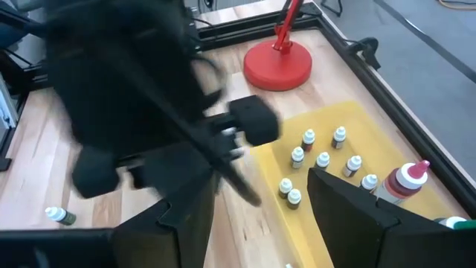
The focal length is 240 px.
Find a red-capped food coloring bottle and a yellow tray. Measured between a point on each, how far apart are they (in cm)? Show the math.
Red-capped food coloring bottle: pixel (402, 184), depth ≈ 28.5 cm
Yellow tray: pixel (367, 144), depth ≈ 41.1 cm
Offset in the image plane ≈ 5.1 cm
Depth offset = 41.1 - 28.5 = 12.6 cm
Straight-line distance = √(offset in the image plane² + depth offset²) = √(5.1² + 12.6²) = 13.6 cm
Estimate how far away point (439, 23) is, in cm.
195.3
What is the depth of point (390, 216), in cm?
6.3
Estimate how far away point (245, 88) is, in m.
0.513
